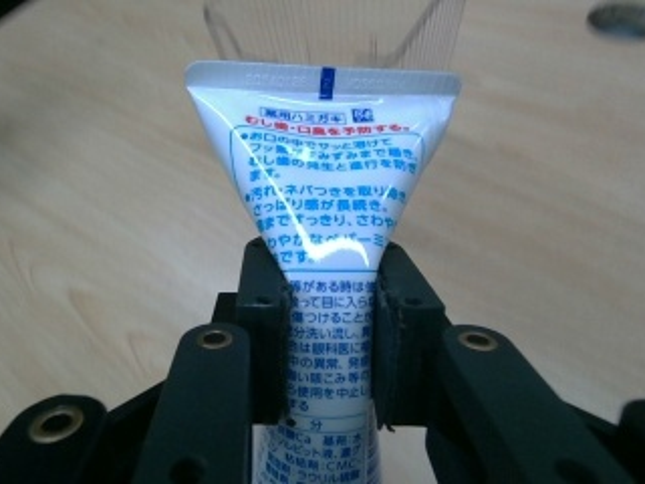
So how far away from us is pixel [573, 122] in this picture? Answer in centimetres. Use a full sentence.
Along the camera's viewing axis, pixel [573, 122] is 29.7 cm out.
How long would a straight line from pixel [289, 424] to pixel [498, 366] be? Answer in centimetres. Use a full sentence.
The direct distance between pixel [289, 424] and pixel [498, 366] works out to 4.1 cm.
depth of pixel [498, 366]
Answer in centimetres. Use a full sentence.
Pixel [498, 366] appears at a camera distance of 6.8 cm.
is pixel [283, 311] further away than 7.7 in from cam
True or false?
False.
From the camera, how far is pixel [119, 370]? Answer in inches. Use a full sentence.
In camera coordinates, pixel [119, 370] has a depth of 9.3 in.
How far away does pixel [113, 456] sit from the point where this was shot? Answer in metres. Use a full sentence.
The z-distance from the camera to pixel [113, 456] is 0.060 m.
